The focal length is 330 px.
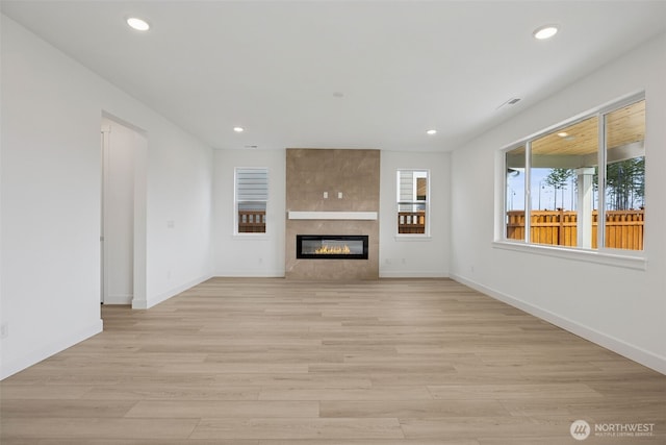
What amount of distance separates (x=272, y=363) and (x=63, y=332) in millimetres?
1874

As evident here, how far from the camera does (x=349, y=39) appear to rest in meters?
2.54

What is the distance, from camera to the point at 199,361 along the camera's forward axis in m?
2.61

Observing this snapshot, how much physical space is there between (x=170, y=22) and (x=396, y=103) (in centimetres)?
251

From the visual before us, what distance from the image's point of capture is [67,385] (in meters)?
2.20

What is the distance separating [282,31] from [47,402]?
2.90 meters

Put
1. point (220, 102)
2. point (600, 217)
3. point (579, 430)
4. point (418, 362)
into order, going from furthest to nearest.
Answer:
point (220, 102)
point (600, 217)
point (418, 362)
point (579, 430)

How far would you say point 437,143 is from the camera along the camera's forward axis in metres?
5.96

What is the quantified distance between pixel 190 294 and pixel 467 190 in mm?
5006

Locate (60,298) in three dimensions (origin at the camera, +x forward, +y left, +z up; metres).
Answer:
(2.80, 2.33, -0.65)

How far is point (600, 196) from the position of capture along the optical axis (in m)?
3.12

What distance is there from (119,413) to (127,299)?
2.94 meters

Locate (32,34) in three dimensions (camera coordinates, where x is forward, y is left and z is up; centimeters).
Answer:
(254, 233, 145)

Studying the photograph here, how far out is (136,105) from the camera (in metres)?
3.96

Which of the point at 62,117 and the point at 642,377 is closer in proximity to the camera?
the point at 642,377

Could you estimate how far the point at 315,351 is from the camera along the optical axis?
9.20ft

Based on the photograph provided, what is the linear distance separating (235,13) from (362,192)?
15.0ft

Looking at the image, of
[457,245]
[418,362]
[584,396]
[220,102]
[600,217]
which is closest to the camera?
[584,396]

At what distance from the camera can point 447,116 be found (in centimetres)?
440

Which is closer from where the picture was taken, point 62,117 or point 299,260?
point 62,117

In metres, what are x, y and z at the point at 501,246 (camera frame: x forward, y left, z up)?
(4.75, -2.45, -0.35)

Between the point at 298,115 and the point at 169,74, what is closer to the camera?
the point at 169,74

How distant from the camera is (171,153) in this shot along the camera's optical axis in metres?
4.84
